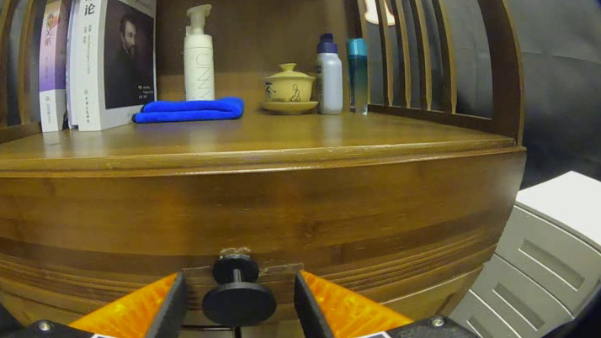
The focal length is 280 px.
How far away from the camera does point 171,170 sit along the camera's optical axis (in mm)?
138

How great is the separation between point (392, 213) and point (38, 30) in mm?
465

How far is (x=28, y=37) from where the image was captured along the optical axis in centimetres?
17.2

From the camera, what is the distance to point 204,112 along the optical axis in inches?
12.34

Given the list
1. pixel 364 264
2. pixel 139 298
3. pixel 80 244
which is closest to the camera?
pixel 139 298

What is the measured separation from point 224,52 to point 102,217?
414 mm

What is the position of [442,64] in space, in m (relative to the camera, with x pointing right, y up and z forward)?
(0.192, 0.147, 0.298)

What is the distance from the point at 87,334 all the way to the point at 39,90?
36.5cm

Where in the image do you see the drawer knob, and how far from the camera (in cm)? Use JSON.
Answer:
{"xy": [239, 292], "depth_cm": 12.0}

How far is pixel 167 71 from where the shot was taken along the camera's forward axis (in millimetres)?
417

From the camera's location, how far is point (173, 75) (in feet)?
1.39

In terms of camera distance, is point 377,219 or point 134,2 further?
point 134,2

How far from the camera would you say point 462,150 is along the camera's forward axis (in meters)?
0.19

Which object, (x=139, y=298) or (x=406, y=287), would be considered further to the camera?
(x=406, y=287)

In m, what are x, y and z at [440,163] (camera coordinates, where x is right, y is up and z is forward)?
(0.104, 0.004, 0.183)

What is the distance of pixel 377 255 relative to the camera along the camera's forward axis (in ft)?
0.61

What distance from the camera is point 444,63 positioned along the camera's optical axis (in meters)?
0.29

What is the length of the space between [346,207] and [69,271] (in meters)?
0.20
